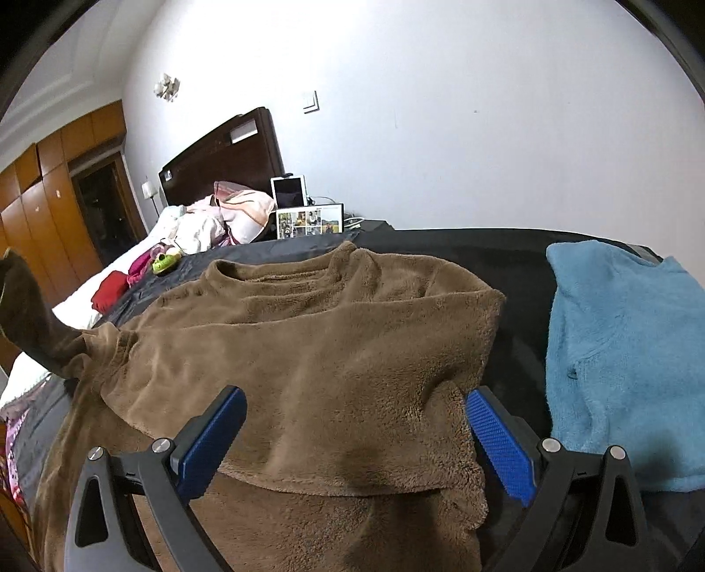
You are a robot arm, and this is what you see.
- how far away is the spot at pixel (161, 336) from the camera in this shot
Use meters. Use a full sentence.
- The z-distance from the camera to the spot at pixel (161, 336) is 0.268 m.
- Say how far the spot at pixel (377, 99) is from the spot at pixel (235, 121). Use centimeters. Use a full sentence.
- The segment joining the spot at pixel (377, 99) and the spot at pixel (235, 121) has a length of 81.5 cm.
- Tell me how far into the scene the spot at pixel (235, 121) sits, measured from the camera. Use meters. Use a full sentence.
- The spot at pixel (235, 121) lies at roughly 1.069 m from the camera.
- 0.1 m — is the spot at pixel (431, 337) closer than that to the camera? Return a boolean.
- false
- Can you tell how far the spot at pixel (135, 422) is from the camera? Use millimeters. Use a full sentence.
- The camera sees the spot at pixel (135, 422) at a depth of 181 mm.
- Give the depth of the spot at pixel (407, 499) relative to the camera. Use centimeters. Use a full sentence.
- Along the camera's viewing axis, the spot at pixel (407, 499) is 12.0 cm out.
